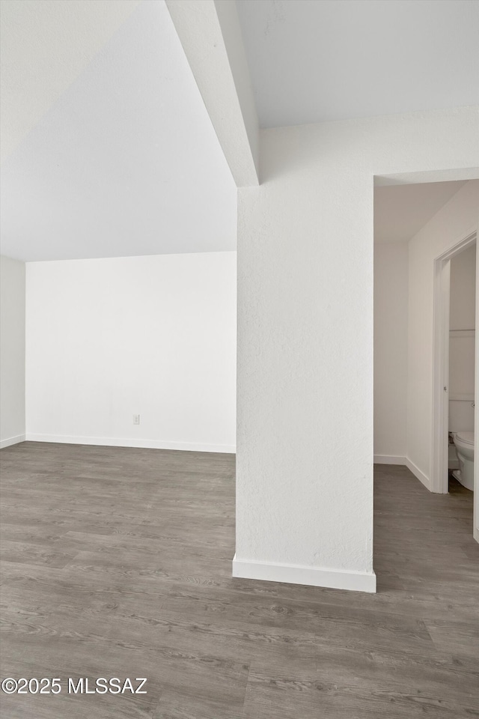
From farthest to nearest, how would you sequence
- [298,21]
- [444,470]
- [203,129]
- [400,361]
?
[400,361] > [444,470] > [203,129] > [298,21]

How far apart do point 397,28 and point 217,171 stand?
1385 millimetres

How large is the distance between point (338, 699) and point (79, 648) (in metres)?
1.08

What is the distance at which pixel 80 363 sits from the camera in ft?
16.7

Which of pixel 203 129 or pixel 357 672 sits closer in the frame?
pixel 357 672

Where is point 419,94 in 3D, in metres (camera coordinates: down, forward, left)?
(-1.26, 1.76, -0.86)

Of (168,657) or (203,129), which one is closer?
(168,657)

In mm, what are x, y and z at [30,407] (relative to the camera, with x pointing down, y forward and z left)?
(683, 5289, 3006)

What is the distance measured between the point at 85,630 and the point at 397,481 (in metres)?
2.95

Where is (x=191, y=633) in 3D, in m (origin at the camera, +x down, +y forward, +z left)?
(1.24, 1.66, 0.21)

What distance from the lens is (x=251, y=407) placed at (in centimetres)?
207

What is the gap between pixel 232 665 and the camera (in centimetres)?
150

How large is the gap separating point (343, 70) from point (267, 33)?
1.30 feet

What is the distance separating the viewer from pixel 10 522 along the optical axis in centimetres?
277

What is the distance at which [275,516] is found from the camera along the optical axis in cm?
204

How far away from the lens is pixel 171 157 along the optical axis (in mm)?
2346

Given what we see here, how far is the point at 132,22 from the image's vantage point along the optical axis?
4.37 feet

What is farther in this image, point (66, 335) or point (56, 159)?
point (66, 335)

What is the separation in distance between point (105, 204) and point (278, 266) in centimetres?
197

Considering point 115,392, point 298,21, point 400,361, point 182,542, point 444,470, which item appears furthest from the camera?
point 115,392

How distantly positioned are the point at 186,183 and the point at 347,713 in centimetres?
305

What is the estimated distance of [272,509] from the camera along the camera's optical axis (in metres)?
2.04

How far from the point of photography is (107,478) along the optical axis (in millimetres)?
3713
